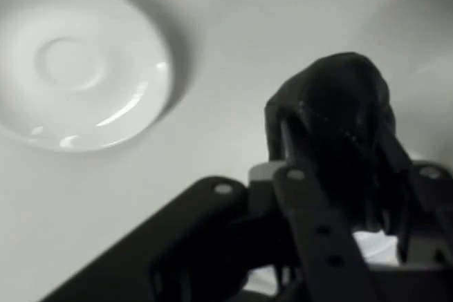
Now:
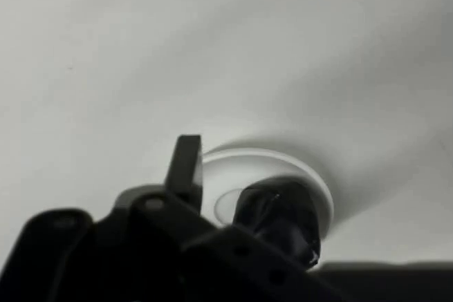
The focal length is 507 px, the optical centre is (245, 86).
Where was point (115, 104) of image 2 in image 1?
out of view
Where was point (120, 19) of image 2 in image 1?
out of view
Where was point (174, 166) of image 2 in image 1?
on the gripper
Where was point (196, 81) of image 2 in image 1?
out of view
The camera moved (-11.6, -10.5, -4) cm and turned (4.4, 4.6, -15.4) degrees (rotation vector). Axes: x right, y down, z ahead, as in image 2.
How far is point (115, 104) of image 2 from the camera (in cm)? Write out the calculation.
In image 1: out of view, so can't triangulate
Estimated depth ≈ 30.4 cm
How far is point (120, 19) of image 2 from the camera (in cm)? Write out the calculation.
In image 1: out of view, so can't triangulate
Estimated depth ≈ 27.4 cm
